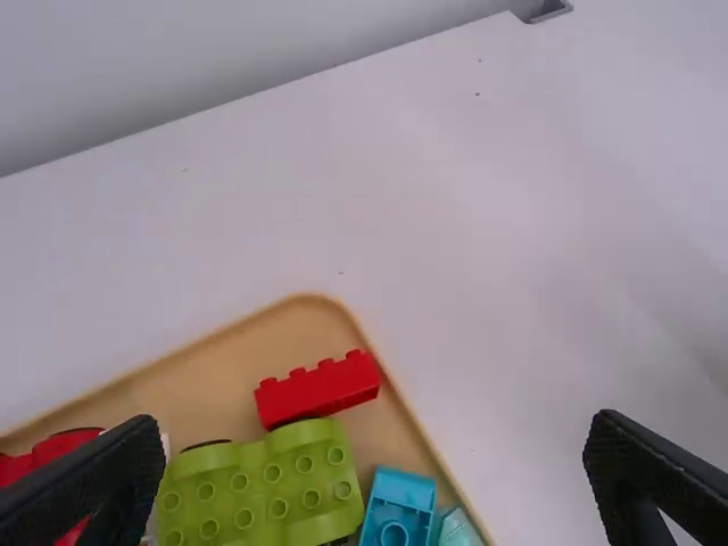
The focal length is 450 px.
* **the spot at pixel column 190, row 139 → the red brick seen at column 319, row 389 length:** 23.8cm.
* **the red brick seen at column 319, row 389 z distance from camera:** 23.2cm.
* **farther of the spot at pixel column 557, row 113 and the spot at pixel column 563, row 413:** The spot at pixel column 557, row 113.
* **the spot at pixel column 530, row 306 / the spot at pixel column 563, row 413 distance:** 7.1cm.
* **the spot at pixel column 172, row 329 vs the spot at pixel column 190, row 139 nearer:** The spot at pixel column 172, row 329.
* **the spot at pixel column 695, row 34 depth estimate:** 45.2cm.
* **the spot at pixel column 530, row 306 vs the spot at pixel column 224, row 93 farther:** The spot at pixel column 224, row 93.
